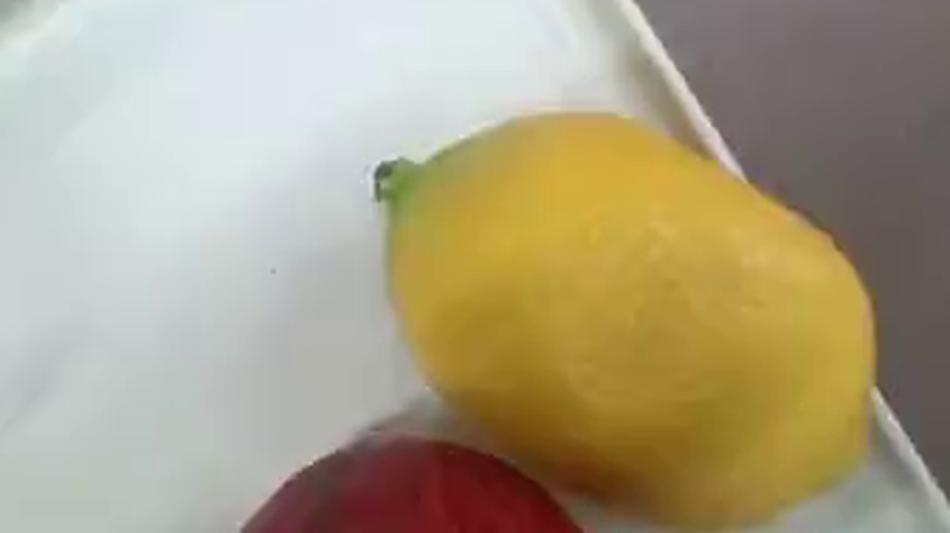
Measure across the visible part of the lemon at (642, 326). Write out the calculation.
Real size ≈ 9.5 cm
Opposite edges: (378, 183), (864, 446)
Size in pixels = √((864 − 378)² + (446 − 183)²) = 553 px
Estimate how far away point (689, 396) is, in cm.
16.0
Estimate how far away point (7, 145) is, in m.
0.216
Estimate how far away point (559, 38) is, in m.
0.213
